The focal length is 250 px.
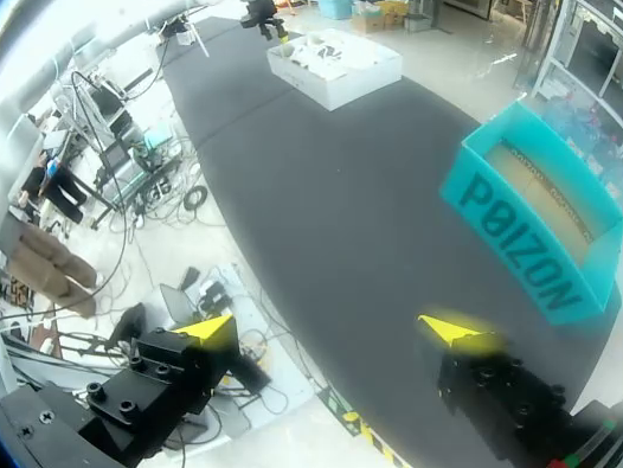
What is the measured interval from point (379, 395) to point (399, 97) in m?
0.746

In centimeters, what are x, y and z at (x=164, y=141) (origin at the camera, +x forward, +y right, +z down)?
(182.3, -131.6, -79.8)

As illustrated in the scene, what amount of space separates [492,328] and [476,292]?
0.265ft

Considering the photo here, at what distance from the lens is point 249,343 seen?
41.19 inches

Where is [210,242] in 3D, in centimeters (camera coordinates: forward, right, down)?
(143.4, -61.6, 5.2)

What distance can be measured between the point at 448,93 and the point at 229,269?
87.61 inches

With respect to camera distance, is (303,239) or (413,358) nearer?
(413,358)

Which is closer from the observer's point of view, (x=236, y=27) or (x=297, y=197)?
(x=297, y=197)

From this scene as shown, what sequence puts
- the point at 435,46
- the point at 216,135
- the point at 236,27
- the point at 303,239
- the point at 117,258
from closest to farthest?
the point at 303,239 → the point at 216,135 → the point at 236,27 → the point at 117,258 → the point at 435,46

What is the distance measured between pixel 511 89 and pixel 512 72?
0.510m

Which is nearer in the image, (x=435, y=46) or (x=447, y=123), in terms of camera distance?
(x=447, y=123)

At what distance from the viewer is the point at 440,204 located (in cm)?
47.1

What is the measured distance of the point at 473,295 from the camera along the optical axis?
1.262 feet

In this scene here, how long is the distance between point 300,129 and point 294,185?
0.605 feet

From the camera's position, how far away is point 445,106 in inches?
23.14

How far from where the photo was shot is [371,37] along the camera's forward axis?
2.315 meters

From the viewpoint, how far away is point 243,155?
2.037 feet

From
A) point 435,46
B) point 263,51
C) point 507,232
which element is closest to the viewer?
point 507,232

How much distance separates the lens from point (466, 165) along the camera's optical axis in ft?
1.181

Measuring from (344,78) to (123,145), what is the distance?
185.7cm

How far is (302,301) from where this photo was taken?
443 millimetres

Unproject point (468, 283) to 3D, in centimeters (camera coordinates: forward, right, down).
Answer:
(39.5, 29.2, 9.6)

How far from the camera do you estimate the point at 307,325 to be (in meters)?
0.424
